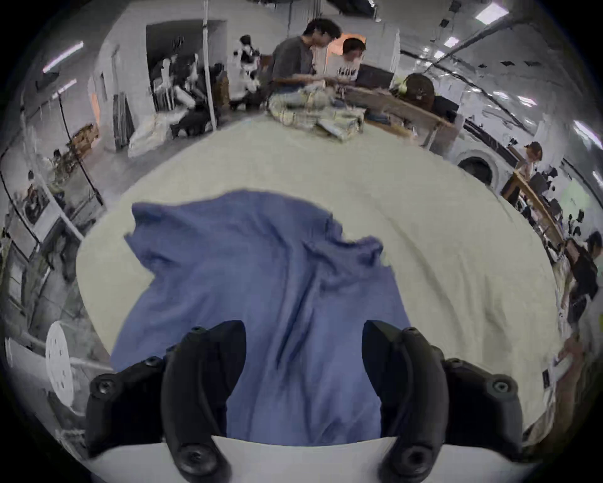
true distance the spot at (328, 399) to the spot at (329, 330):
7.2 centimetres
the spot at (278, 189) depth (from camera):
30.4 centimetres
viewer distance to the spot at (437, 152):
101.7 centimetres
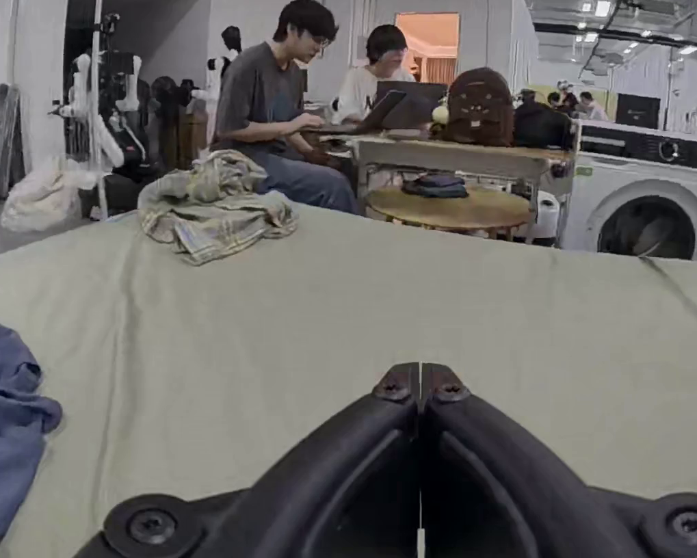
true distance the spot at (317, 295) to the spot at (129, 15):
621.5 centimetres
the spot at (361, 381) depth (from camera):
40.7 centimetres
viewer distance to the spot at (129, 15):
431.0 centimetres
